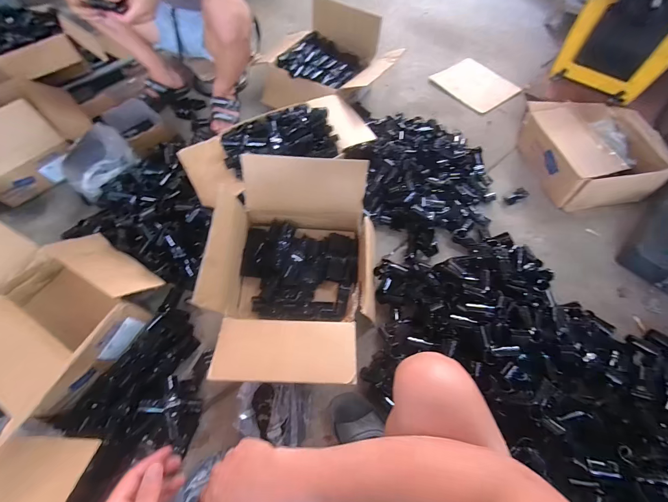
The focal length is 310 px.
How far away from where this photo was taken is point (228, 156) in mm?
940

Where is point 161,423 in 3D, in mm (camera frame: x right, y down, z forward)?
(-378, 379, 677)

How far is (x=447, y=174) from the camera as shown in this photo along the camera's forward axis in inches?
40.22

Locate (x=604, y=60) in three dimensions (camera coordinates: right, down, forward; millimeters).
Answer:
(1010, -709, 1150)

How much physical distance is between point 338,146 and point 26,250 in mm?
887

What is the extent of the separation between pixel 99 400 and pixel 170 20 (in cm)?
128.1

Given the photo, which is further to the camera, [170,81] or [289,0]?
[289,0]

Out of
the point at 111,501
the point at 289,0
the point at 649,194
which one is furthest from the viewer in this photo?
the point at 289,0

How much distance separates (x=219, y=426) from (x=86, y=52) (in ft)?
5.324

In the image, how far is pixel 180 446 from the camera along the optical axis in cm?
67.6

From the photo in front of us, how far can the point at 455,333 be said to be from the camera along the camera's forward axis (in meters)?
0.691

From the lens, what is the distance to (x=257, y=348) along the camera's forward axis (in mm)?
670

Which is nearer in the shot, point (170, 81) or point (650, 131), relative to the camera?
point (650, 131)

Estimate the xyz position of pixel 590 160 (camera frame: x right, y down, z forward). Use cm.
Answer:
(77.7, -27.5, 93.6)

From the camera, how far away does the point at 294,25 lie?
170.6 centimetres

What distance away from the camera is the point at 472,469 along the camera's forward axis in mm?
291

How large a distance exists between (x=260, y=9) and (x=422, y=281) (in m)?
1.672

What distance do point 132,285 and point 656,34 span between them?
1.781 meters

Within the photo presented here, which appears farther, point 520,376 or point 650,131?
point 650,131

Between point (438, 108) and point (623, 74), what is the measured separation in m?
0.657

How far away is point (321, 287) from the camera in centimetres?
81.2

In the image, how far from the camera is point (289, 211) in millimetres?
846

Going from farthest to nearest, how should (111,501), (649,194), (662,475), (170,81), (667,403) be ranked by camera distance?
(170,81) > (649,194) > (667,403) > (662,475) > (111,501)
